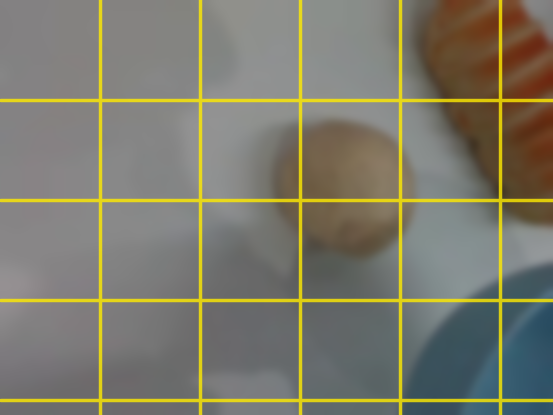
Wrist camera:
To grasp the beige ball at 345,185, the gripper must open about 7 cm.
